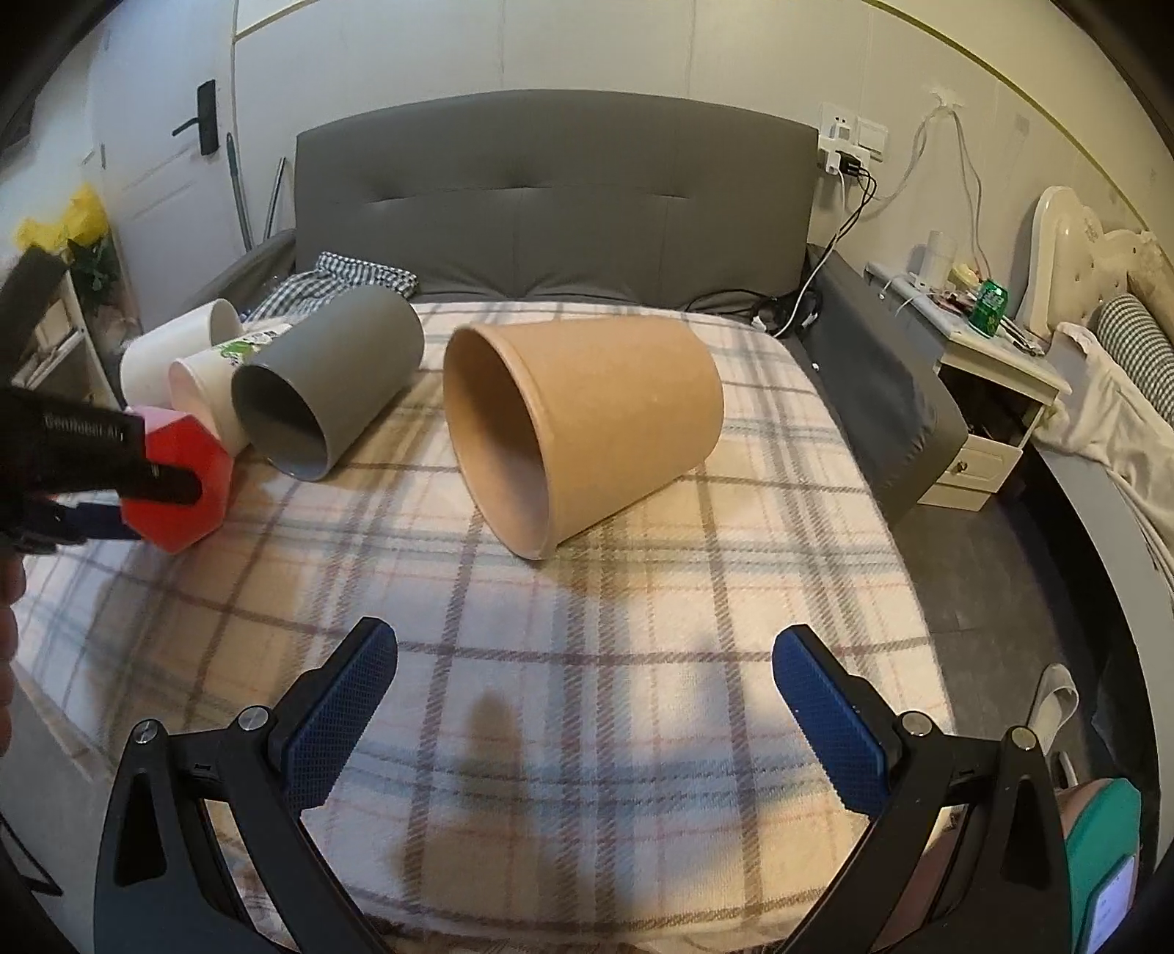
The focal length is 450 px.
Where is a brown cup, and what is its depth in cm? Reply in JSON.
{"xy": [569, 419], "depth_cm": 13.0}
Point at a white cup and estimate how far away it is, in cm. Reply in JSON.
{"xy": [213, 376], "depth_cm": 17.0}
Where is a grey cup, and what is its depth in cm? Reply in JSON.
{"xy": [307, 395], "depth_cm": 16.4}
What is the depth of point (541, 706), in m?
0.136
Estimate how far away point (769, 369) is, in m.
0.301
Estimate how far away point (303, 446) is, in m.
0.213
